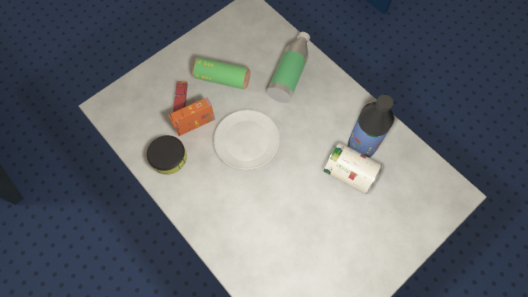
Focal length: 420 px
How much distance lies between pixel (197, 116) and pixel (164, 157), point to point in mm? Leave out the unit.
116

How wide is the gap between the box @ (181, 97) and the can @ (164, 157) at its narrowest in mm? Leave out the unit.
72

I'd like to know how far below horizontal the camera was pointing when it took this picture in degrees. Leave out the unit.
67

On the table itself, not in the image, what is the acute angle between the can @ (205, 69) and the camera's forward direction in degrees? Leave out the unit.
74

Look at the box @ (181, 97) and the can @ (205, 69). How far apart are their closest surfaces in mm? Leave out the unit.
19

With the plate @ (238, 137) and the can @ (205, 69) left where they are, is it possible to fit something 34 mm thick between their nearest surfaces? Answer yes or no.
yes

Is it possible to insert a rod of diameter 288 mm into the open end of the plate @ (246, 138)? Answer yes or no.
no

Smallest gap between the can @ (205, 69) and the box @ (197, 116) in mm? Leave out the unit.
69

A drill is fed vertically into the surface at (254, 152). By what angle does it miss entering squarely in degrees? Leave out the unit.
0

